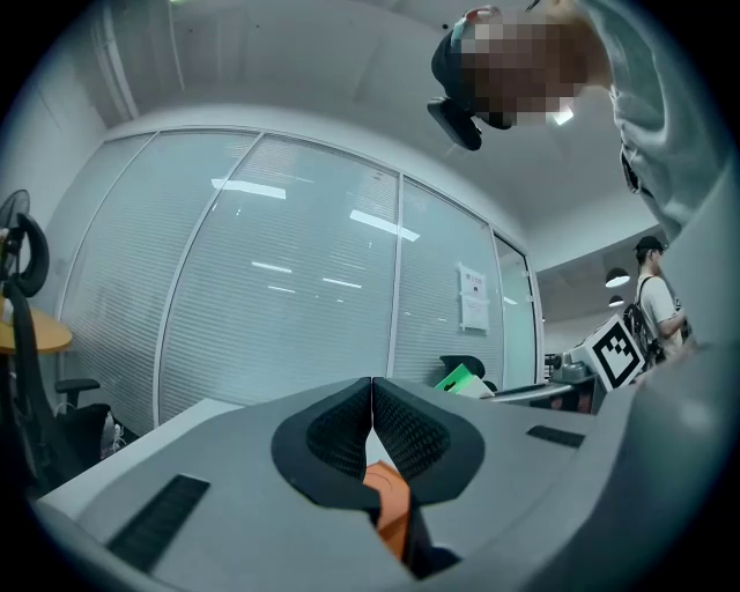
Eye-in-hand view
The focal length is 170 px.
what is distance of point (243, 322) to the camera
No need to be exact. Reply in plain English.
Estimated at 0.69 metres.

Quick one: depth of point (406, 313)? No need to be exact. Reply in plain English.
Point (406, 313) sits about 1.02 metres away.

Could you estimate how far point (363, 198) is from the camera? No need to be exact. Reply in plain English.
1.11 metres, roughly.

